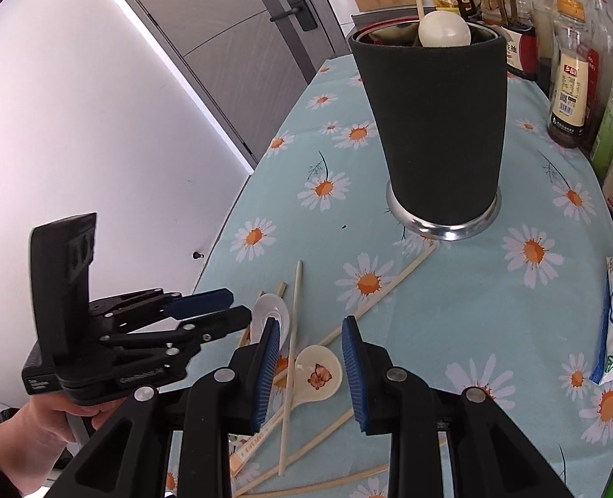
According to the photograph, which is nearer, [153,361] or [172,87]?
[153,361]

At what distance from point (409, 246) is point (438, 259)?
3.0 cm

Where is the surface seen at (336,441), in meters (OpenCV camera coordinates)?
(0.022, 0.144, 0.162)

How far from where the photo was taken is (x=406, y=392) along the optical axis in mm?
67

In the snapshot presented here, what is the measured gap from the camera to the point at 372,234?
9.78 inches

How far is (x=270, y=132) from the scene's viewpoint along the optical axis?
153.7 centimetres

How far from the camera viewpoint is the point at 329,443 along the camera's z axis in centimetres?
16.3

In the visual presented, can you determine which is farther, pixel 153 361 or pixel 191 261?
pixel 191 261

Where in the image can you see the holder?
(438, 136)

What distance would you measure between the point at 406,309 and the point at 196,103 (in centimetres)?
170.7

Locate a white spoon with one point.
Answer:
(445,29)

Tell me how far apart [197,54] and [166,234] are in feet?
3.393

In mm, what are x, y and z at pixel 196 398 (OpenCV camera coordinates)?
(-32, 43, 64)

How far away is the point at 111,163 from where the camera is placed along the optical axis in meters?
1.007

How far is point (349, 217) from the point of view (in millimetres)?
270

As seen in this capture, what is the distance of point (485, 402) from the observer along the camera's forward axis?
0.057m

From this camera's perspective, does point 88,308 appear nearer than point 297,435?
Yes

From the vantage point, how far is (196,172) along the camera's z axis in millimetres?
1501

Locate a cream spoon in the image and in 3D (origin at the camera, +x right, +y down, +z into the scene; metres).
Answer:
(318,374), at (0.010, 0.098, 0.195)

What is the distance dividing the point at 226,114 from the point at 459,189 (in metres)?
1.620
